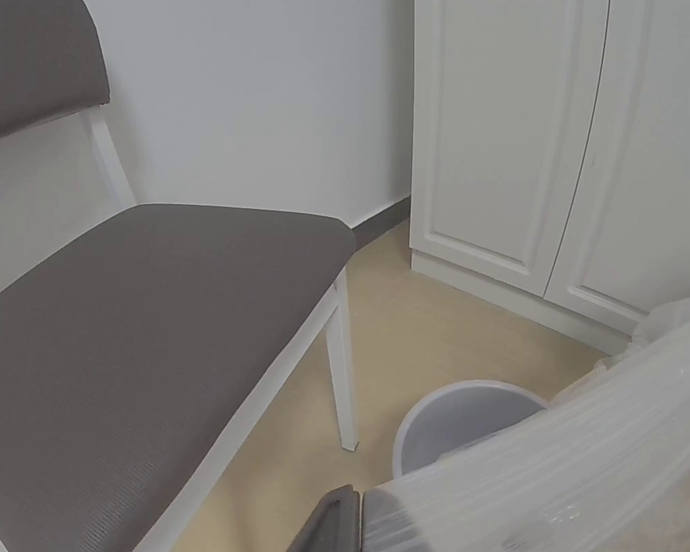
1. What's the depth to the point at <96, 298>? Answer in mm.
292 millimetres.
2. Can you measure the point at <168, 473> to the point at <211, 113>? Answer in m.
0.677 metres.
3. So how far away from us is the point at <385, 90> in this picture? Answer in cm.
101.2 centimetres.
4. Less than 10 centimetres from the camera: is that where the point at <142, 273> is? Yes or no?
No.
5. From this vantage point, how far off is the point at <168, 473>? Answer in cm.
15.3 centimetres.
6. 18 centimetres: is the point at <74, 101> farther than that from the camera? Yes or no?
Yes.
